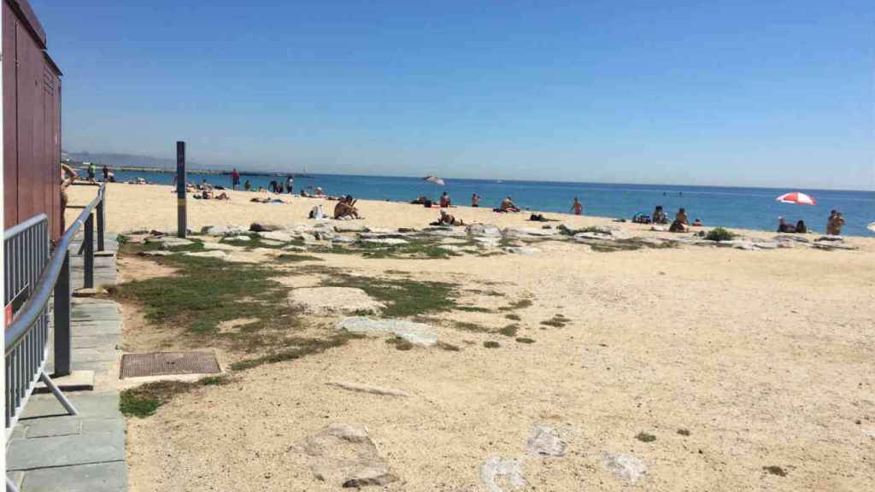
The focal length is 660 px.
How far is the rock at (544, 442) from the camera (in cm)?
458.2
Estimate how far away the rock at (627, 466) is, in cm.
428.5
